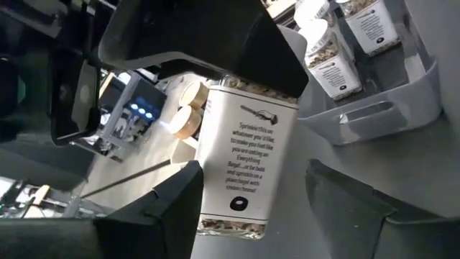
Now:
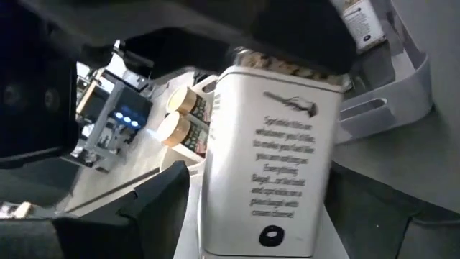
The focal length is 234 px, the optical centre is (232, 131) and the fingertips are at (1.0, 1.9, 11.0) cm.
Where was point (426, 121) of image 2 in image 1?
[435, 125]
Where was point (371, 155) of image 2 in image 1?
[379, 157]
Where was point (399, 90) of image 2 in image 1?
[410, 92]
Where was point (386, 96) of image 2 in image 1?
[396, 98]
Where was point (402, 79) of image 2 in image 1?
[412, 82]
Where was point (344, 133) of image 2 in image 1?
[352, 134]
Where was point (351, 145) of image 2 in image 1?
[358, 146]
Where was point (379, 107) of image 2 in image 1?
[389, 109]
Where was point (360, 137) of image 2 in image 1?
[368, 138]
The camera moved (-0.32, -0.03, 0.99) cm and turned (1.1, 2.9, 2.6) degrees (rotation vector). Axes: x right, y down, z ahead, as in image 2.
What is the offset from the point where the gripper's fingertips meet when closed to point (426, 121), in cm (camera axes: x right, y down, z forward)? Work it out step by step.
Same point in image 1: (435, 125)
Lens distortion: small
With the camera's turn undone = (435, 125) rotated by (-1.1, -2.9, -2.6) degrees = (415, 121)
Parallax in x = 415 - 426 = -11 px
Pixels from centre = 415 - 232 = 183 px
Depth = (focal length * move right - pixels from centre * move ahead) / parallax = (234 * (-0.32) - 183 * 0.99) / (-11) = (-74.88 - 181.17) / (-11) = -256.05 / (-11) = 23.3 cm
Right of the camera ≈ 19.7 cm
Down from the camera ≈ -1.0 cm
From the fingertips = (right, down, depth) - fingertips = (19.7, -1.0, 23.3) - (1.0, 1.9, 11.0) = (18.7, -2.9, 12.3) cm
If I closed now, would that point be between the fingertips? no
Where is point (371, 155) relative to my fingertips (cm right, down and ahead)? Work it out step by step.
Same point in image 1: (379, 157)
Lens distortion: small
With the camera's turn undone = (379, 157) rotated by (-1.1, -2.9, -2.6) degrees = (364, 154)
Parallax in x = 364 - 371 = -7 px, too small to triangulate
Depth ≈ 26.1 cm
Right of the camera ≈ 15.8 cm
Down from the camera ≈ 2.7 cm
From the fingertips = (right, down, depth) - fingertips = (15.8, 2.7, 26.1) - (1.0, 1.9, 11.0) = (14.8, 0.8, 15.1) cm
If I closed now, would that point be between the fingertips? no
